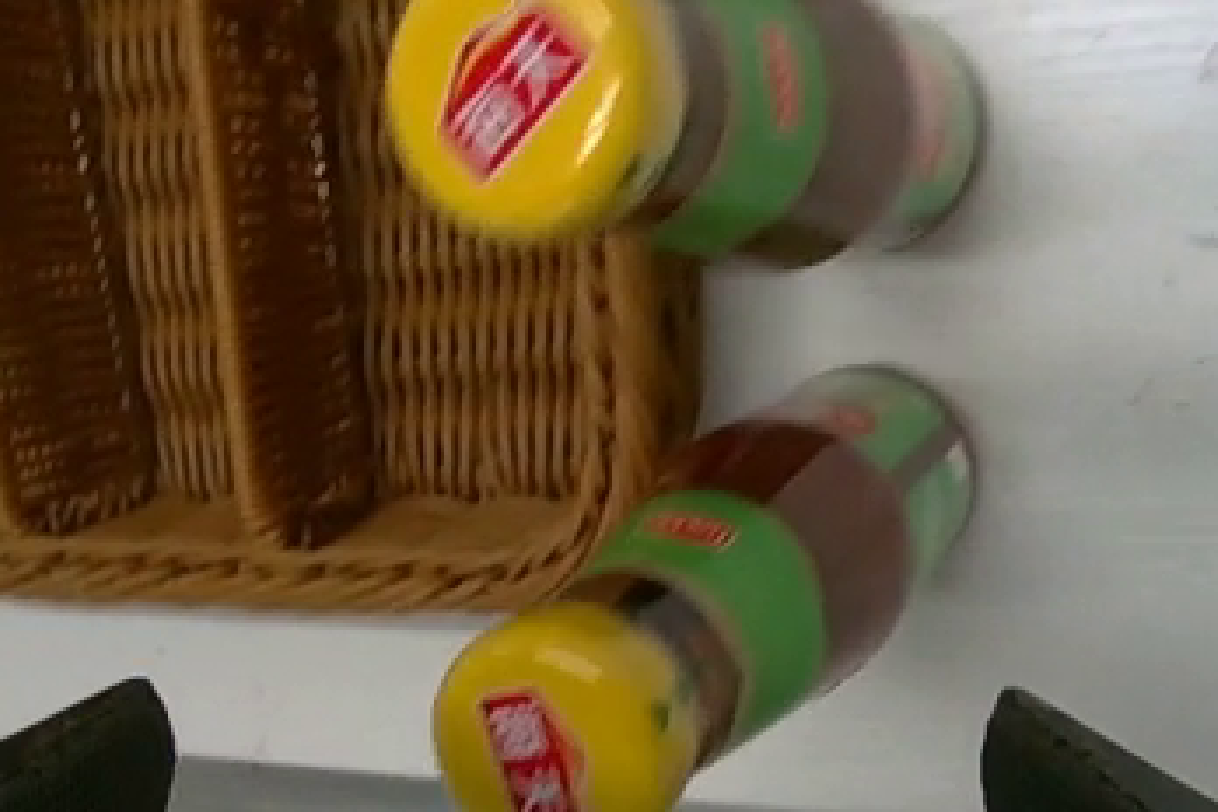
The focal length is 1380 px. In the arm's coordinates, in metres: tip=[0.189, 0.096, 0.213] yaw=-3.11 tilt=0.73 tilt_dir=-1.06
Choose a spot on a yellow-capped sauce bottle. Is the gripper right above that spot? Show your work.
Yellow-capped sauce bottle: at (789, 537)
Spot straight below the gripper: (667, 647)
Error right in the picture ≈ 0.001 m
Error up in the picture ≈ 0.004 m
Picture right, in the arm's axes = (cos(yaw), sin(yaw)) = (cos(-3.11), sin(-3.11)) = (-1.000, -0.032)
Picture up, in the arm's axes = (-sin(yaw), cos(yaw)) = (0.032, -1.000)
Move = error right · picture right + error up · picture up = 0.001 · (-1.000, -0.032) + 0.004 · (0.032, -1.000) = (-0.001, -0.004) m
Goal = tip + move = (0.189, 0.096) + (-0.001, -0.004) = (0.188, 0.092) m
Distance to move = √((-0.001)² + (-0.004)²) = 0.004 m
Lined up (within 0.02 m)? 0.004 < 0.02, so yes
